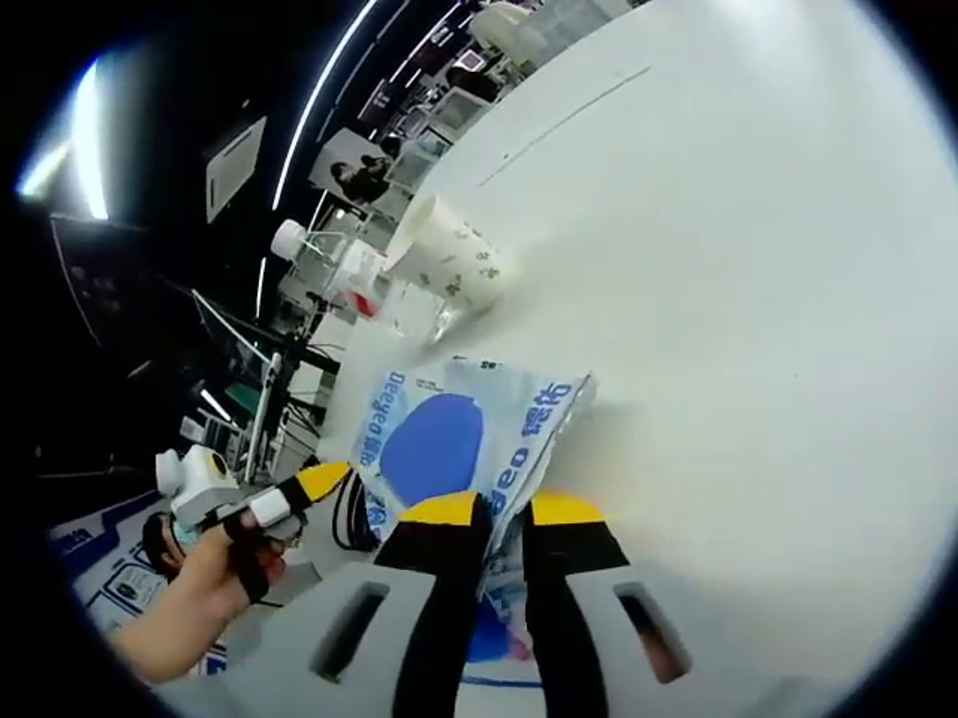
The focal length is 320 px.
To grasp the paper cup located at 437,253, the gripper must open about 2.1 in.
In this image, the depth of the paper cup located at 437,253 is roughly 7.7 in.
